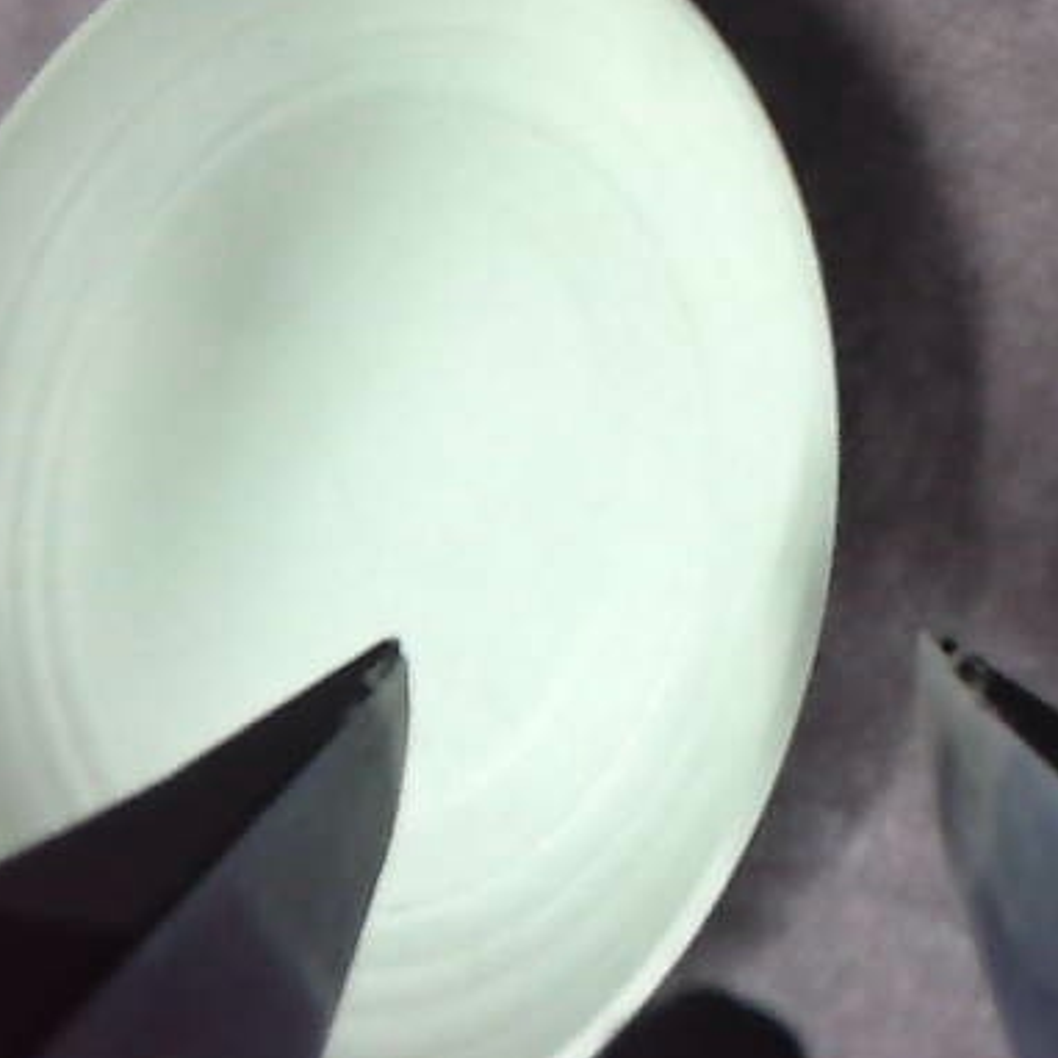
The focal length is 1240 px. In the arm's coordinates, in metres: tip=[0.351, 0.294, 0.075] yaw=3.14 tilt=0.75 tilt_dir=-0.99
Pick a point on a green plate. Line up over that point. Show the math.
Green plate: at (336, 438)
Spot straight below the gripper: (881, 733)
Gap right in the picture ≈ -0.097 m
Gap up in the picture ≈ 0.050 m
Picture right, in the arm's axes = (cos(yaw), sin(yaw)) = (cos(3.14), sin(3.14)) = (-1.000, 0.002)
Picture up, in the arm's axes = (-sin(yaw), cos(yaw)) = (-0.002, -1.000)
Move = gap right * picture right + gap up * picture up = -0.097 * (-1.000, 0.002) + 0.050 * (-0.002, -1.000) = (0.097, -0.050) m
New position = tip + move = (0.351, 0.294) + (0.097, -0.050) = (0.448, 0.244) m
Distance to move = sqrt(0.097^2 + (-0.050)^2) = 0.109 m
Lined up to begin with (within 0.02 m)? 0.109 >= 0.02, so no
